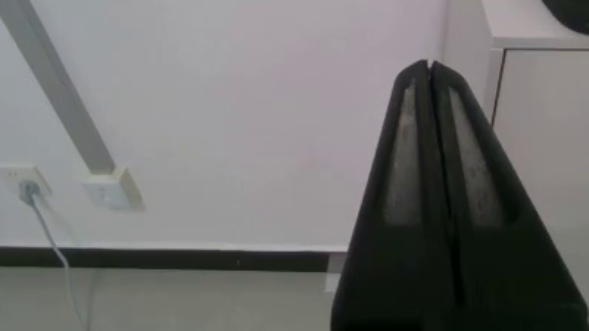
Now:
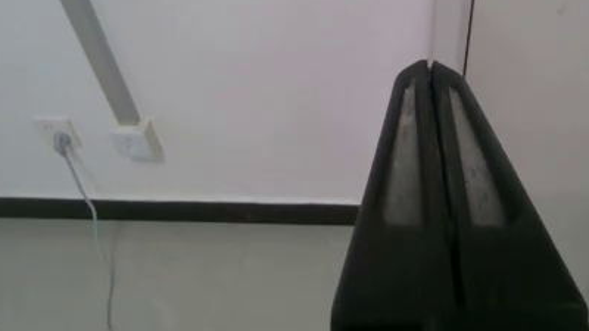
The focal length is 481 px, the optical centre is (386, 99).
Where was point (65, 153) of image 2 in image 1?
[32, 202]
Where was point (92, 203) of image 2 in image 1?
[60, 252]
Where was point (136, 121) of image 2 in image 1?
[110, 169]
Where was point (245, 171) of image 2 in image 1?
[232, 219]
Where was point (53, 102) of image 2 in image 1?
[16, 148]
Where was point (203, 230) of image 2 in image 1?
[188, 279]
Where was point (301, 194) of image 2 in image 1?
[294, 242]
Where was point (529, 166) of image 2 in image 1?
[559, 252]
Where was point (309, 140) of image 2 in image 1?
[303, 188]
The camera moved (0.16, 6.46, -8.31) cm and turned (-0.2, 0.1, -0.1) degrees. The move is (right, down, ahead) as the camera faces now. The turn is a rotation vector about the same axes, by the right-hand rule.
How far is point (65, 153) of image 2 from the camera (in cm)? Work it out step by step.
Same point in image 1: (32, 202)
Lens distortion: small
Without the rotation = (32, 202) rotated by (0.2, -0.1, 0.1) degrees = (31, 200)
Shift in y = 200 - 153 = 47 px
Pixels from centre = 200 - 99 = 101 px
Depth = (focal length * move down - pixels from centre * move ahead) / shift = (481 * 6.46 - 101 * (-8.31)) / 47 = (3107.26 - (-839.31)) / 47 = 3946.57 / 47 = 84.0 cm
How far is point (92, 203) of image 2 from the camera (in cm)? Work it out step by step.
Same point in image 1: (60, 252)
Lens distortion: small
Without the rotation = (60, 252) rotated by (0.2, -0.1, 0.1) degrees = (59, 250)
Shift in y = 250 - 203 = 47 px
Pixels from centre = 250 - 99 = 151 px
Depth = (focal length * move down - pixels from centre * move ahead) / shift = (481 * 6.46 - 151 * (-8.31)) / 47 = (3107.26 - (-1254.81)) / 47 = 4362.07 / 47 = 92.8 cm
